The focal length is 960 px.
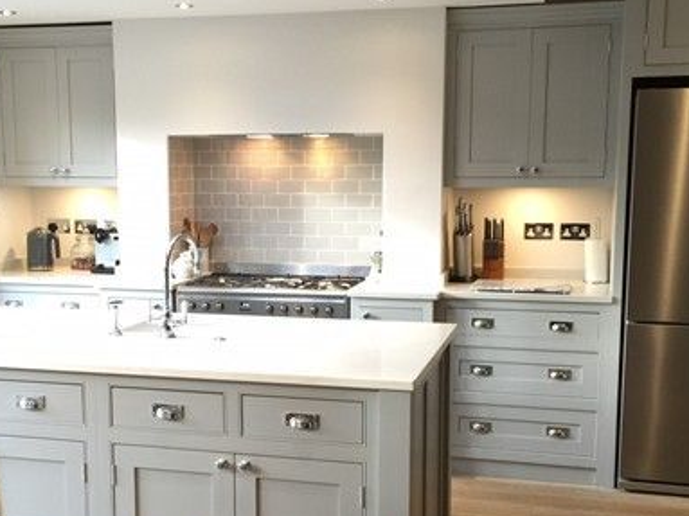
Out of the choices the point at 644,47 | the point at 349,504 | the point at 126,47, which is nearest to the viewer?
the point at 349,504

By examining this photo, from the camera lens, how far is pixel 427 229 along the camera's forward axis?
504cm

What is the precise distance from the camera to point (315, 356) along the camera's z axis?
305 cm

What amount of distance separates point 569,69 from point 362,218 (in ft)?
4.56

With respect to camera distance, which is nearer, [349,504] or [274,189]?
[349,504]

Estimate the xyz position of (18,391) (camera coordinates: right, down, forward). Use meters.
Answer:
(-1.05, 0.43, 3.04)

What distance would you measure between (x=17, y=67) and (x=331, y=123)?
195 cm

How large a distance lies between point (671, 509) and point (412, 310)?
1.50 m

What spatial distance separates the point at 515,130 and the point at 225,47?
1.60 metres

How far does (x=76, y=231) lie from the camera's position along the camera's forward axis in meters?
6.02

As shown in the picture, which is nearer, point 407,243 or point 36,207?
point 407,243

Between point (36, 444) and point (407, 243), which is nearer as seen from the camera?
point (36, 444)

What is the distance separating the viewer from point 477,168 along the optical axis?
500 centimetres

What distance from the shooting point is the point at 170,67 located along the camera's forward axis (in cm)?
527

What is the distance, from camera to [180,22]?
5.24 metres

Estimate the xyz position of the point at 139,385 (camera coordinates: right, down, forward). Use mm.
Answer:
(-640, 398, 2952)

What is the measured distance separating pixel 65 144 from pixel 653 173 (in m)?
3.25

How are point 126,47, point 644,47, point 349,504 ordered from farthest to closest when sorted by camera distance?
1. point 126,47
2. point 644,47
3. point 349,504

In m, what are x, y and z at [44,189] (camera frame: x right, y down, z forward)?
(-1.91, -0.44, 6.04)

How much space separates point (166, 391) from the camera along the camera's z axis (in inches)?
116

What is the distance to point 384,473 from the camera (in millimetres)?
2790

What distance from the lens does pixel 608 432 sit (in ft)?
15.2

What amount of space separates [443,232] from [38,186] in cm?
247
